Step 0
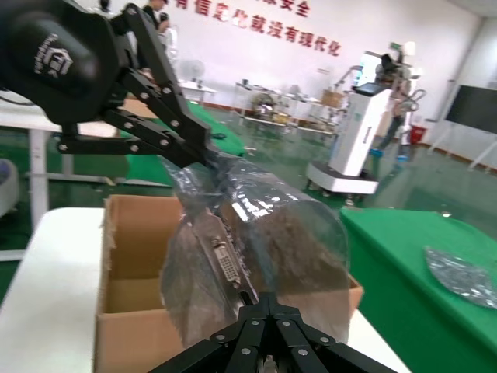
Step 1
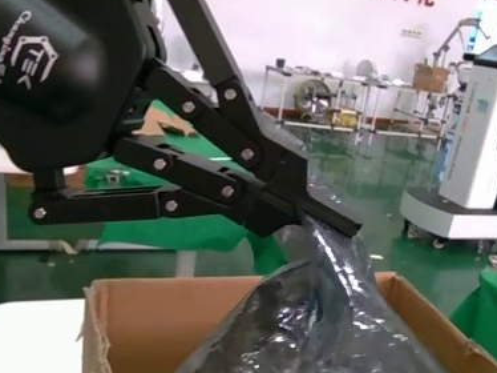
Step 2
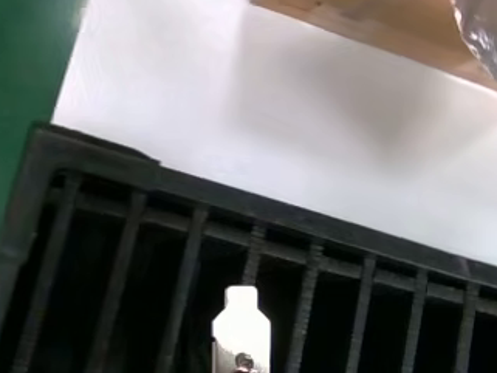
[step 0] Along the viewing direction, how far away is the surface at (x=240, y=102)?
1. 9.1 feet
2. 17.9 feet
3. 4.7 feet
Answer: 2.
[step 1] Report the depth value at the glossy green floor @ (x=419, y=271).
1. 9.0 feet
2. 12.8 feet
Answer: 1.
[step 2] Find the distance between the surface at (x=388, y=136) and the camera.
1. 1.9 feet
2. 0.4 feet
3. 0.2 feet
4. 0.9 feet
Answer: 1.
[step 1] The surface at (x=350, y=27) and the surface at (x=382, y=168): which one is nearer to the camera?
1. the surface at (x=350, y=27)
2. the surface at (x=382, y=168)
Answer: 2.
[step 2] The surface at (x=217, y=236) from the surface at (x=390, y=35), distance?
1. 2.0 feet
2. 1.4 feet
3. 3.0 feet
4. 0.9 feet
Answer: 4.
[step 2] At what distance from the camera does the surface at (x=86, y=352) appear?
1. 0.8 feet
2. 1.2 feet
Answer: 2.
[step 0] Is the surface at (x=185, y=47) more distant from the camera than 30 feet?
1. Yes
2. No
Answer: 2.
